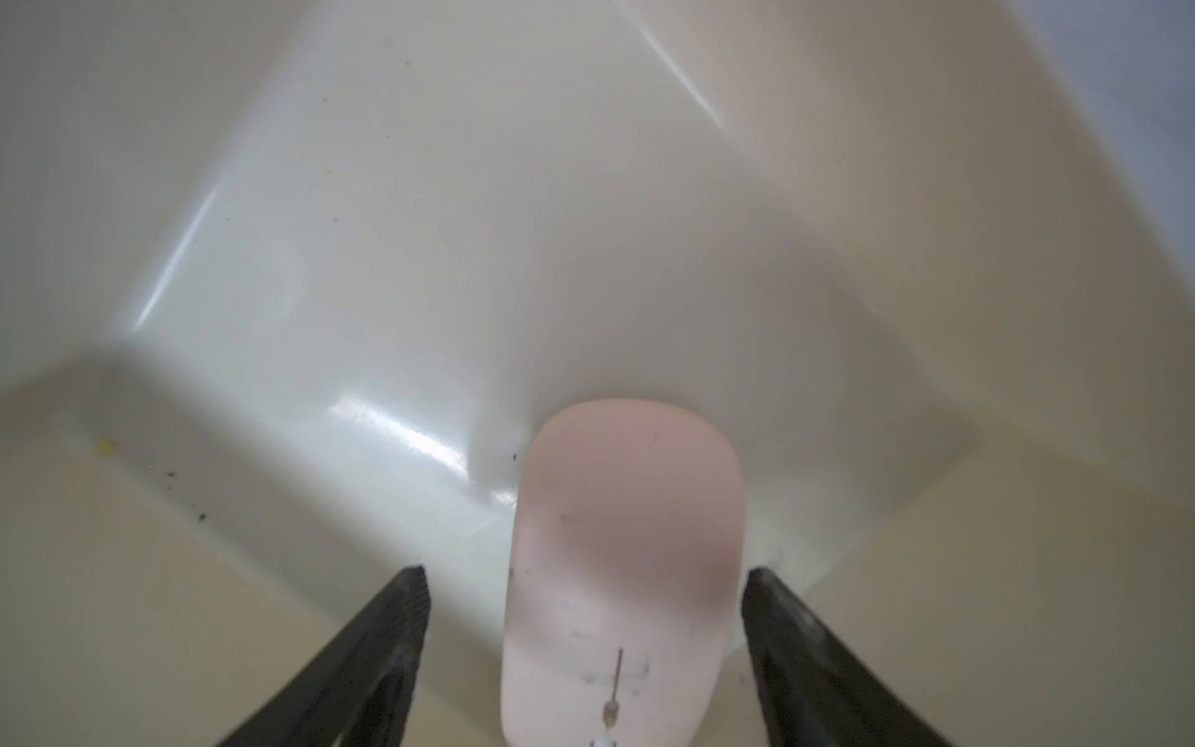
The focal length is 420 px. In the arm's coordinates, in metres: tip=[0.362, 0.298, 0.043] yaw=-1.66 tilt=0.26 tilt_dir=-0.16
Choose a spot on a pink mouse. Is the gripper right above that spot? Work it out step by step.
Pink mouse: at (625, 551)
Where the gripper would land: (586, 595)
Error right in the picture ≈ 0.009 m
Error up in the picture ≈ 0.009 m
Picture right, in the arm's axes = (cos(yaw), sin(yaw)) = (cos(-1.66), sin(-1.66)) = (-0.089, -0.996)
Picture up, in the arm's axes = (-sin(yaw), cos(yaw)) = (0.996, -0.089)
Move = error right × picture right + error up × picture up = 0.009 × (-0.089, -0.996) + 0.009 × (0.996, -0.089) = (0.008, -0.010) m
Goal = tip + move = (0.362, 0.298) + (0.008, -0.010) = (0.370, 0.288) m
Distance to move = √(0.008² + (-0.010)²) = 0.013 m
Lined up (within 0.02 m)? 0.013 < 0.02, so yes
